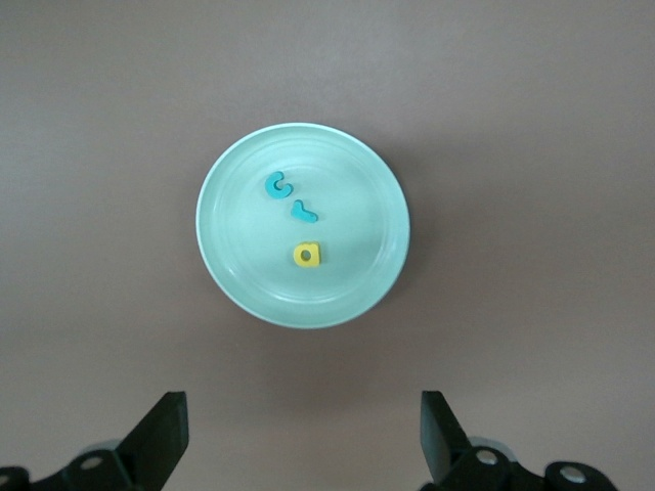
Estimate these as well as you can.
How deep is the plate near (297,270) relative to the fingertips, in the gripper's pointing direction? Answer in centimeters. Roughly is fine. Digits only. 23
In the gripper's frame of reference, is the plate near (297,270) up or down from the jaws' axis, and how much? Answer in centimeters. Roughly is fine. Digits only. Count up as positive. 2
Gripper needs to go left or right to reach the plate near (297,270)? left
